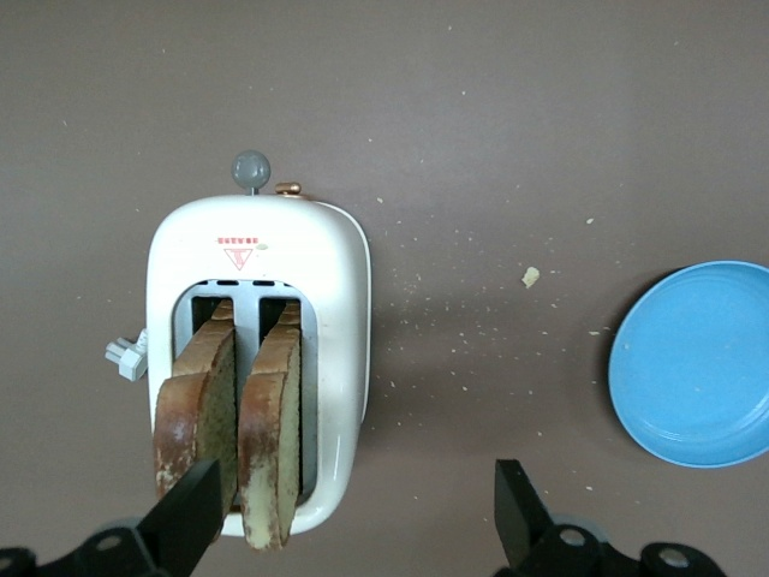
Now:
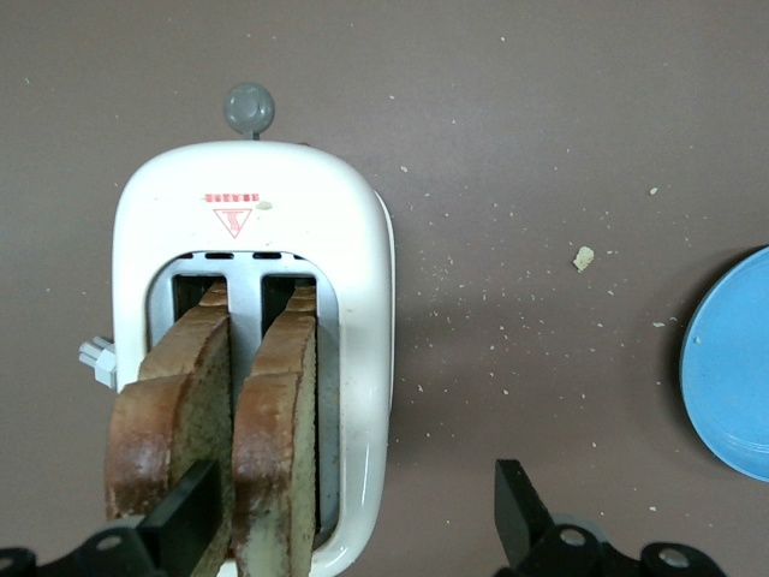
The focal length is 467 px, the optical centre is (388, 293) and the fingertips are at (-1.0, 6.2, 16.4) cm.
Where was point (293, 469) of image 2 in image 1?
[280, 439]
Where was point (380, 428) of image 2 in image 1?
[349, 415]
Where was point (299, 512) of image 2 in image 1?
[285, 472]
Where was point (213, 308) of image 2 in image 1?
[222, 321]
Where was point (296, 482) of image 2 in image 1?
[282, 450]
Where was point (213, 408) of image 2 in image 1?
[222, 397]
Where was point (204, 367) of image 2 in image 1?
[217, 367]
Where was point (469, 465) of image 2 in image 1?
[434, 450]
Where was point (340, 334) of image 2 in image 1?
[318, 343]
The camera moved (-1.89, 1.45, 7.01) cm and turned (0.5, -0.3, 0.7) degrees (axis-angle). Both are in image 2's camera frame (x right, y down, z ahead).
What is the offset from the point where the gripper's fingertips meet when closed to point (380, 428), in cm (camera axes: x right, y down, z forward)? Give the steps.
Same point in image 1: (349, 415)
Lens distortion: small
Corrected for the turn = (349, 415) rotated by (-0.5, 0.3, -0.7) degrees = (353, 420)
Disparity in x = 353 - 380 = -27 px
Pixels from centre = 353 - 388 = -35 px
Depth = (focal length * move right - pixels from centre * move ahead) / disparity = (467 * (-1.89) - (-35) * 7.01) / (-27) = (-882.63 - (-245.35)) / (-27) = -637.28 / (-27) = 23.6 cm
Right of the camera = (x - centre x) * depth / focal length = (380 - 388) * 23.6 / 467 = -0.4 cm
Down from the camera = (y - centre y) * depth / focal length = (428 - 293) * 23.6 / 467 = 6.8 cm
Offset = (right, down, depth) - fingertips = (-0.4, 6.8, 23.6) - (-1.0, 6.2, 16.4) = (0.6, 0.6, 7.2) cm
Between the fingers? no
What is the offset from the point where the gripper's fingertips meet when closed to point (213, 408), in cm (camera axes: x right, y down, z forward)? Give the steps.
Same point in image 1: (222, 397)
Lens distortion: small, but the point shifts too little to triangulate reliably
Depth: about 19.5 cm
Right of the camera = (x - centre x) * depth / focal length = (213 - 388) * 19.5 / 467 = -7.3 cm
Down from the camera = (y - centre y) * depth / focal length = (408 - 293) * 19.5 / 467 = 4.8 cm
Offset = (right, down, depth) - fingertips = (-7.3, 4.8, 19.5) - (-1.0, 6.2, 16.4) = (-6.3, -1.4, 3.1) cm
Between the fingers? no
